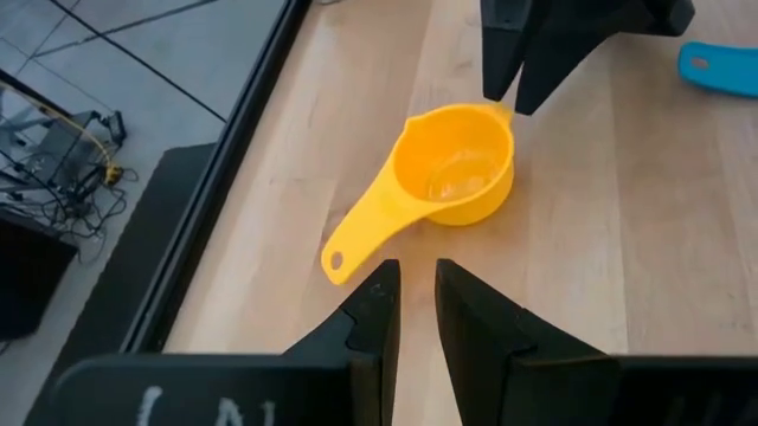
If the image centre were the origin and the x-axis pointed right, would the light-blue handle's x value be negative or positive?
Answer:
positive
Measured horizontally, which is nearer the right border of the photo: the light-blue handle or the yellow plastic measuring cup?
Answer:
the light-blue handle
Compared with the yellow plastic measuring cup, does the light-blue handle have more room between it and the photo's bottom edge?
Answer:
yes
